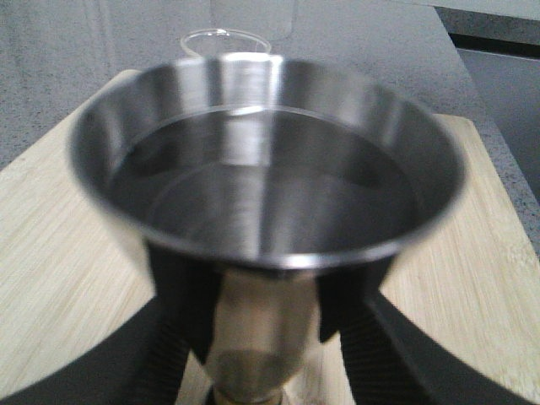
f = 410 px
is the spot at (417, 72) more distant from the lens than the spot at (218, 312)
(A) Yes
(B) No
A

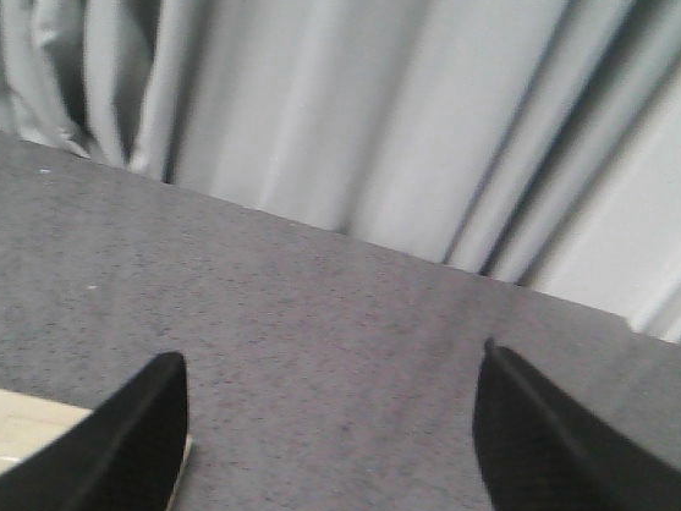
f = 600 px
is the spot at (637, 294) more distant from the lens than the spot at (377, 479)
(A) No
(B) Yes
B

